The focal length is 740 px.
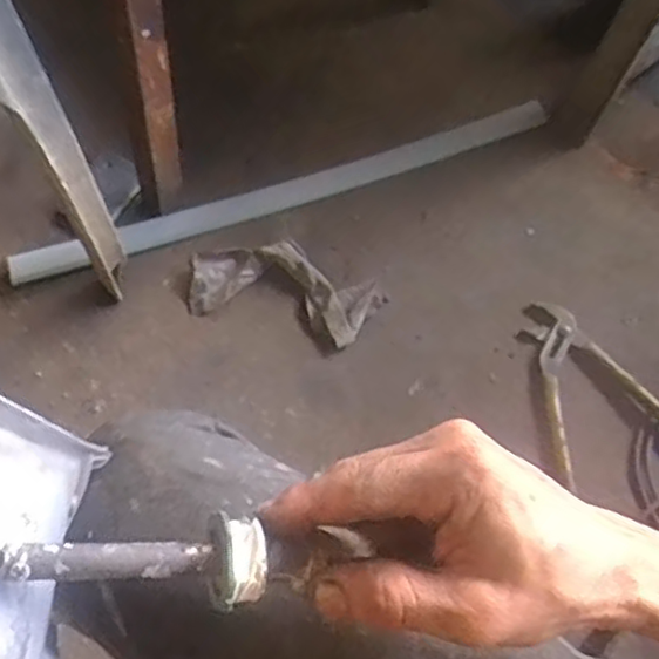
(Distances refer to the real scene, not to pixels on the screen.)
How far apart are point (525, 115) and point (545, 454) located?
0.45 metres

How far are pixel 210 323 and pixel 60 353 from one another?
0.17 m

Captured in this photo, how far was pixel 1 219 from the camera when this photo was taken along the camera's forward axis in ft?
2.83

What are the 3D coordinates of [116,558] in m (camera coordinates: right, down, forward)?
(-0.074, 0.080, 0.260)

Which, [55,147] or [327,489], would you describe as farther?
[55,147]

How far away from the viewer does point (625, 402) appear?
32.80 inches

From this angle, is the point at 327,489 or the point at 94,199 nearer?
the point at 327,489

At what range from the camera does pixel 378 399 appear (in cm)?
81.9

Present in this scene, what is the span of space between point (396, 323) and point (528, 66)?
43.6 cm

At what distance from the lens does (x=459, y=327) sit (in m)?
0.86

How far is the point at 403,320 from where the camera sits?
2.791ft

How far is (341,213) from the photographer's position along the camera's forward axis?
0.90 m

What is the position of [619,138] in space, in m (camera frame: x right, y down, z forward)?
(0.381, -0.251, 0.991)

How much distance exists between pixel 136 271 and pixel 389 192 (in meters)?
0.32

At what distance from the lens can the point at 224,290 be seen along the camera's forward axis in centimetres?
84.8

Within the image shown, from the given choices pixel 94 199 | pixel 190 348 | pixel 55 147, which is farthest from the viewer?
pixel 190 348

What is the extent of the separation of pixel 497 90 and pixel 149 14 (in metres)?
0.59

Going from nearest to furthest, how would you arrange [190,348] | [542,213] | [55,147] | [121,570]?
[121,570], [55,147], [190,348], [542,213]

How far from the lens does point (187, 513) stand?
35.5cm

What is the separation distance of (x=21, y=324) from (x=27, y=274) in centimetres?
5.6

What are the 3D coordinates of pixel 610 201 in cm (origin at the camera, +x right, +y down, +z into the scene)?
(35.9, -16.5, 96.7)

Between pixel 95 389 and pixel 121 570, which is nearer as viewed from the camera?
pixel 121 570

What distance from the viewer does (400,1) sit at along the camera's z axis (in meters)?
1.09
